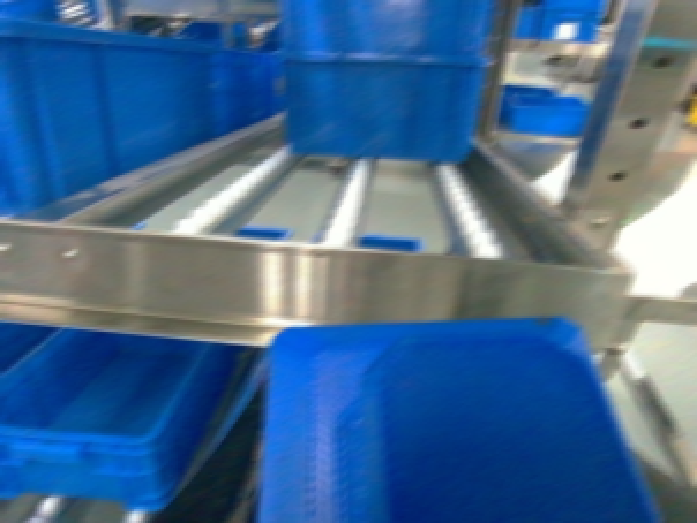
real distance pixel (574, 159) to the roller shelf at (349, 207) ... 25.0 cm
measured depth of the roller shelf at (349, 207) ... 53.2 cm
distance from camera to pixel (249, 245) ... 33.5 cm
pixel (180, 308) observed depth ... 36.6 cm
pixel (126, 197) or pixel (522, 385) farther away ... pixel (126, 197)
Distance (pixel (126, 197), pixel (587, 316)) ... 44.0 cm
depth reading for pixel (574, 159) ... 45.0 cm
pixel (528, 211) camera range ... 50.2 cm
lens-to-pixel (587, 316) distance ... 34.2 cm
